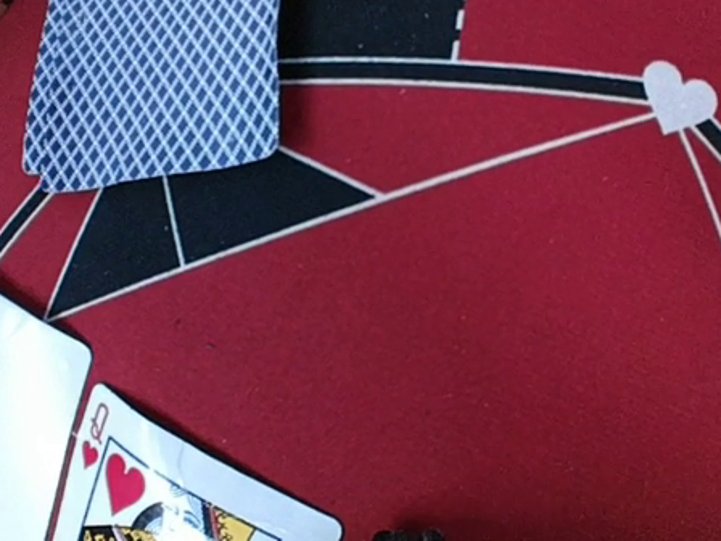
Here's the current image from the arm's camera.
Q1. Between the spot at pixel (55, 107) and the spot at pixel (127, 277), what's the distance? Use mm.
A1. 46 mm or so.

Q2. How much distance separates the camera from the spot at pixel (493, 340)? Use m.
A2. Roughly 0.095 m from the viewpoint.

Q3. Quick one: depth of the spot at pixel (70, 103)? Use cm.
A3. About 11.3 cm.

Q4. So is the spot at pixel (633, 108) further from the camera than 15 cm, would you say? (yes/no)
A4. no

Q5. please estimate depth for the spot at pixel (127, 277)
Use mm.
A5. Maybe 111 mm.

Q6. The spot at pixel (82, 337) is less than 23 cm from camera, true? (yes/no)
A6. yes

